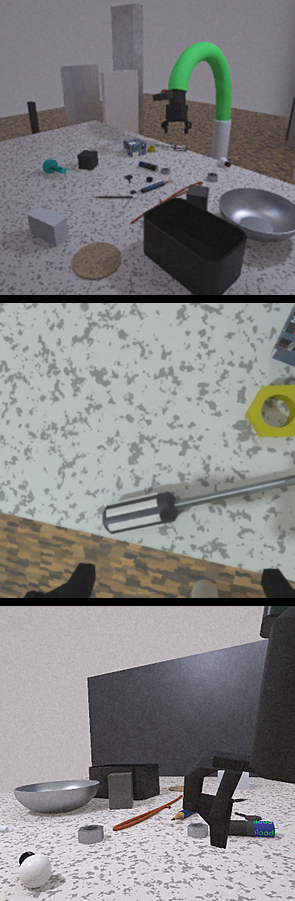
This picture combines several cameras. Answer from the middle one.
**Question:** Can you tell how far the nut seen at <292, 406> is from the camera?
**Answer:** Somewhere near 17.4 centimetres.

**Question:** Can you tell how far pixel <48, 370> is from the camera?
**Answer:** Somewhere near 22.8 centimetres.

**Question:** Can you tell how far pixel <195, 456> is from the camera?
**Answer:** Somewhere near 20.2 centimetres.

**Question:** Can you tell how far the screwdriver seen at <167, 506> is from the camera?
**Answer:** Somewhere near 18.6 centimetres.

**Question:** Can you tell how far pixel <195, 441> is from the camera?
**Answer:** Somewhere near 20.2 centimetres.

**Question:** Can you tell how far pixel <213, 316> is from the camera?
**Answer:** Somewhere near 19.6 centimetres.

